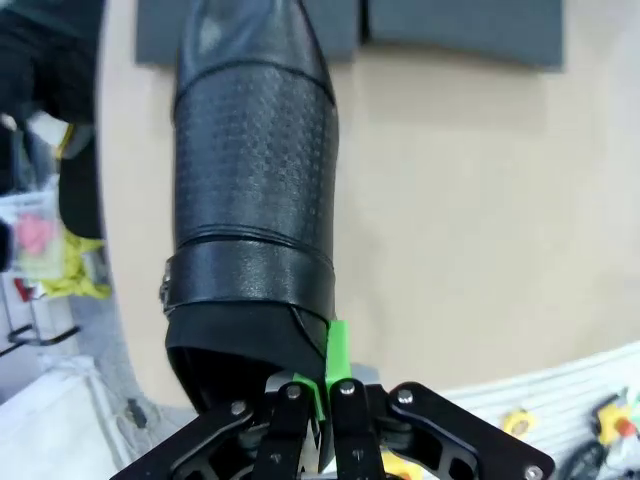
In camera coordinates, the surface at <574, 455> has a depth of 22.3 inches.
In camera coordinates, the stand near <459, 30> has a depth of 11.1 inches.
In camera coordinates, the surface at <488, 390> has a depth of 21.6 inches.
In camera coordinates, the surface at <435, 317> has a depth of 15.2 inches.
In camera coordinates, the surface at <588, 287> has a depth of 15.1 inches.
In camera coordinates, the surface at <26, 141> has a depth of 40.7 inches.
